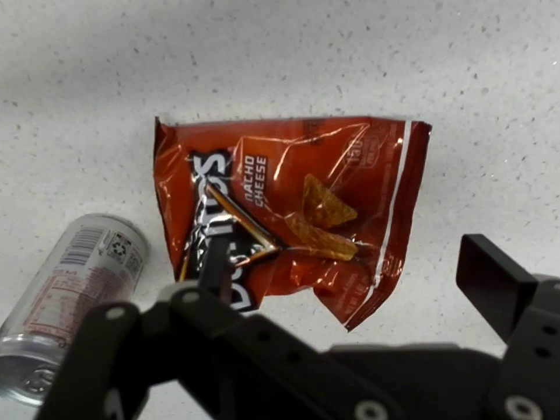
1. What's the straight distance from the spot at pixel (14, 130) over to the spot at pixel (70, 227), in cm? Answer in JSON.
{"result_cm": 6.6}
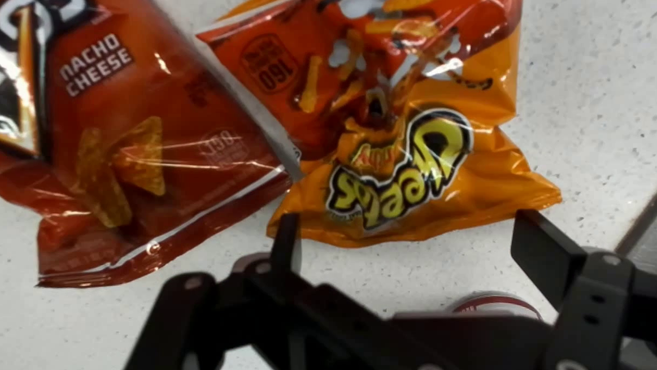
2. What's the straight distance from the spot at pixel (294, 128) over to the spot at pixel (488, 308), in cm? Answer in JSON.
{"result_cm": 16.2}
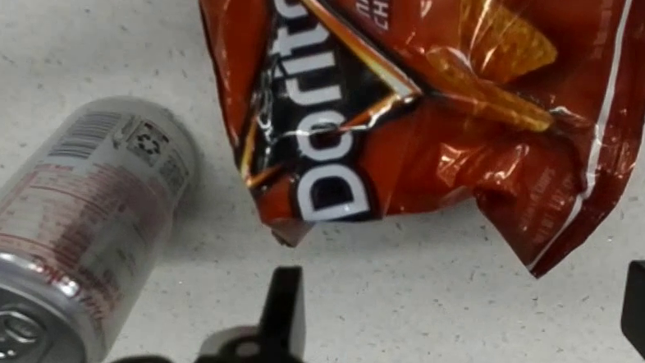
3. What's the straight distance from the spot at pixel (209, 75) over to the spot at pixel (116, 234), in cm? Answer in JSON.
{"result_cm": 7.6}
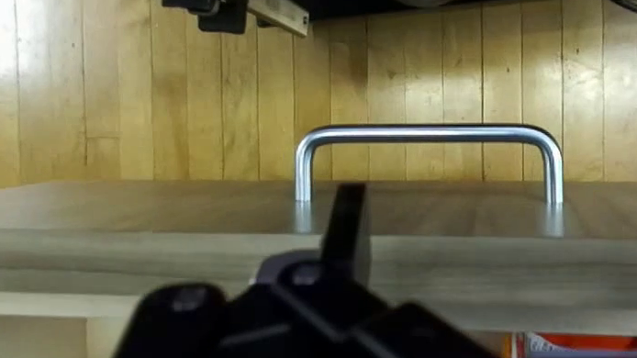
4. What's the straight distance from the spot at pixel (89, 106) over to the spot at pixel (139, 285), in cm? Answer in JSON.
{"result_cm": 95.9}
